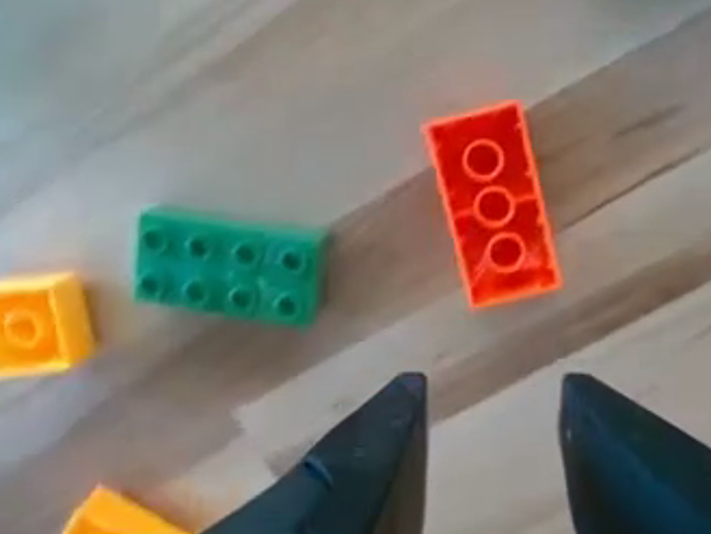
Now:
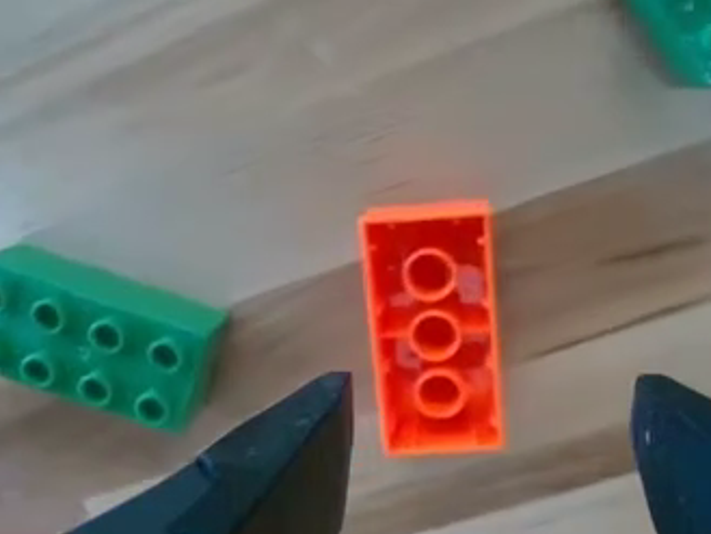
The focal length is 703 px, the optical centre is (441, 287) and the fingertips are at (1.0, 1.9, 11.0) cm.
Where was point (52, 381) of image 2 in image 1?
[208, 299]
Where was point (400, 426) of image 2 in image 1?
[480, 283]
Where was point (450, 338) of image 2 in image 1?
[507, 207]
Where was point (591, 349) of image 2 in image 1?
[617, 206]
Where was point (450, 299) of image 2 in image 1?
[501, 176]
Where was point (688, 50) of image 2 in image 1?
out of view
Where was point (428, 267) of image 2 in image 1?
[481, 154]
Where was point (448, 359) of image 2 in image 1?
[508, 224]
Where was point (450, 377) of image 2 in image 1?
[512, 237]
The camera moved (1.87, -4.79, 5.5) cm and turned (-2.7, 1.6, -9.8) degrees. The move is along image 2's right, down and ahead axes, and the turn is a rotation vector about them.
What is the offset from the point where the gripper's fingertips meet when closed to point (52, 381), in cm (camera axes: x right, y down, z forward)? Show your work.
Match in image 1: (208, 299)
Lens distortion: small
Corrected for the turn = (208, 299) rotated by (2.7, -1.6, 9.8) degrees = (190, 224)
Shift in y = 224 - 381 = -157 px
Pixels from centre = 224 - 287 = -63 px
Depth = (focal length * move down - pixels from centre * move ahead) / shift = (703 * (-4.79) - (-63) * 5.5) / (-157) = (-3367.37 - (-346.5)) / (-157) = -3020.87 / (-157) = 19.2 cm
Right of the camera = (x - centre x) * depth / focal length = (52 - 441) * 19.2 / 703 = -10.6 cm
Down from the camera = (y - centre y) * depth / focal length = (381 - 287) * 19.2 / 703 = 2.6 cm
From the fingertips = (right, down, depth) - fingertips = (-10.6, 2.6, 19.2) - (1.0, 1.9, 11.0) = (-11.6, 0.7, 8.2) cm
Between the fingers? no
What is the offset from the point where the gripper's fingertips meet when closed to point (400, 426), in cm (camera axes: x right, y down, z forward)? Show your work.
Match in image 1: (480, 283)
Lens distortion: small
Corrected for the turn = (480, 283) rotated by (2.7, -1.6, 9.8) degrees = (463, 255)
Shift in y = 255 - 426 = -171 px
Pixels from centre = 255 - 287 = -32 px
Depth = (focal length * move down - pixels from centre * move ahead) / shift = (703 * (-4.79) - (-32) * 5.5) / (-171) = (-3367.37 - (-176)) / (-171) = -3191.37 / (-171) = 18.7 cm
Right of the camera = (x - centre x) * depth / focal length = (400 - 441) * 18.7 / 703 = -1.1 cm
Down from the camera = (y - centre y) * depth / focal length = (426 - 287) * 18.7 / 703 = 3.7 cm
From the fingertips = (right, down, depth) - fingertips = (-1.1, 3.7, 18.7) - (1.0, 1.9, 11.0) = (-2.1, 1.8, 7.7) cm
Between the fingers? no
